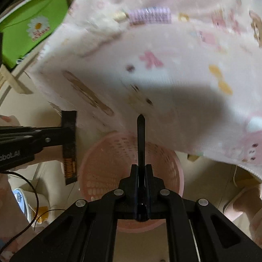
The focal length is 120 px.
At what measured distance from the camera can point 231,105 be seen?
0.196 ft

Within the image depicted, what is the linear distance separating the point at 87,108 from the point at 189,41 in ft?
0.637

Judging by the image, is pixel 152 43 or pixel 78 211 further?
pixel 152 43

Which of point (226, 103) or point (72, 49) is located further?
point (72, 49)

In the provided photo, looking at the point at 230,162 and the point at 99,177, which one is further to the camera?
the point at 99,177

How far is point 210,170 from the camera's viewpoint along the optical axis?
39.0 centimetres

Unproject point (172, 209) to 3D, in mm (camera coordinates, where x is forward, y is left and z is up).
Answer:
(57, -23, -44)

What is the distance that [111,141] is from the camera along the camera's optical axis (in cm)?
32.1

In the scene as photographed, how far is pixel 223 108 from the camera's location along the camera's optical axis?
2.49 inches

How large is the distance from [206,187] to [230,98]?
44.4 cm

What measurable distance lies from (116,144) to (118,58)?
26.3 cm

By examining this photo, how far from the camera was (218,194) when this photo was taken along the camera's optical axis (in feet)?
1.128

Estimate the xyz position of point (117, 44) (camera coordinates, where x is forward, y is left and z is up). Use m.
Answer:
(0.119, 0.017, 0.100)

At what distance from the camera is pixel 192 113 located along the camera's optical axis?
0.269 feet

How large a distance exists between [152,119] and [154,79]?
48 millimetres

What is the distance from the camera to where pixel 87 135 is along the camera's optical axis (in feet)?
1.916

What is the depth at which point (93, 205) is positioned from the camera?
0.229 feet
